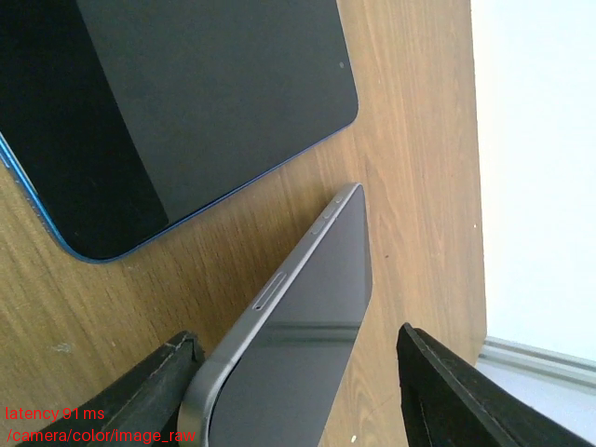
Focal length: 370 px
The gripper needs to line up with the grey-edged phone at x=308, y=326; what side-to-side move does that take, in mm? right: 3
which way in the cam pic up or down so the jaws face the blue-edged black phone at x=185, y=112 up
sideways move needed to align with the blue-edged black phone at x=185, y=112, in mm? left: 36
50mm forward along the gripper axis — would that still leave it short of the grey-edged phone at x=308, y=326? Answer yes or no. no
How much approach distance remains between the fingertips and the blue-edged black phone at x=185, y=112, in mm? 45
